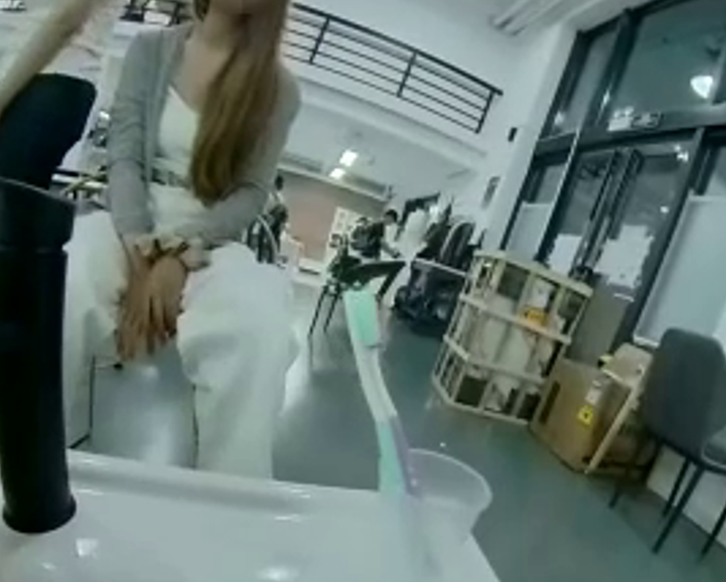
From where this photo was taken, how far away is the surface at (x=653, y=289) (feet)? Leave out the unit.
8.6

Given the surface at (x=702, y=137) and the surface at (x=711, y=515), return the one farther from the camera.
surface at (x=702, y=137)

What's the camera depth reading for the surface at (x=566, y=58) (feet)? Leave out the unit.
15.0

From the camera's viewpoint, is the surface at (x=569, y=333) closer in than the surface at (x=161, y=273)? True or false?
False

